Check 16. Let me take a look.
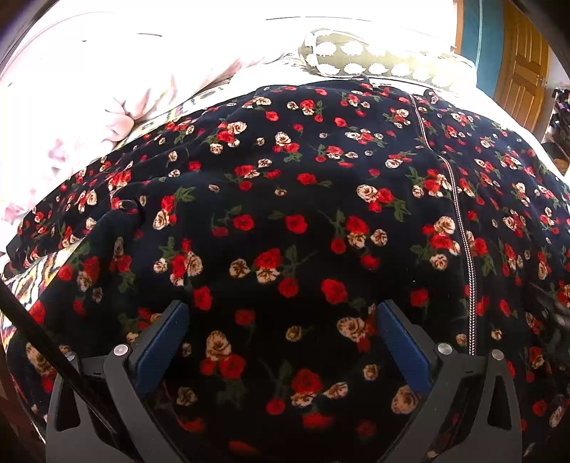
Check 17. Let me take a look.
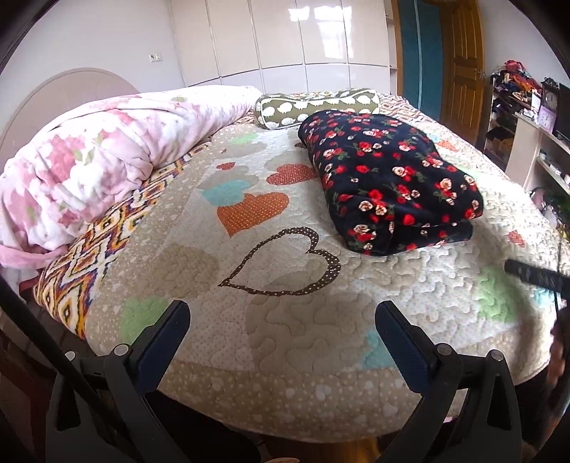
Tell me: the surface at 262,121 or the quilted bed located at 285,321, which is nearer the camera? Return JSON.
{"result": "quilted bed located at 285,321"}
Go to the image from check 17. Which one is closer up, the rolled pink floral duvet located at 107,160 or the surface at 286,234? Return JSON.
{"result": "surface at 286,234"}
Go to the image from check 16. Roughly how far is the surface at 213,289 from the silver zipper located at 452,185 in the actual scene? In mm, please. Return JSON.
{"result_mm": 185}
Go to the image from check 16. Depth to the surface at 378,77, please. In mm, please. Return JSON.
{"result_mm": 325}
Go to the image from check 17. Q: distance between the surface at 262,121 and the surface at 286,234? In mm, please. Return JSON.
{"result_mm": 505}
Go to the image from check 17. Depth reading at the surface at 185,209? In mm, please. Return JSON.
{"result_mm": 361}
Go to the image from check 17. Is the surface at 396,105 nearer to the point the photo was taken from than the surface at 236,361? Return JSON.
{"result": false}
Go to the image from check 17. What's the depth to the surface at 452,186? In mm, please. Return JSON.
{"result_mm": 203}
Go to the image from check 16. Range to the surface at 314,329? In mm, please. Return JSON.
{"result_mm": 95}
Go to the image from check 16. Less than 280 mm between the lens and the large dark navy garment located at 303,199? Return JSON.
{"result": true}
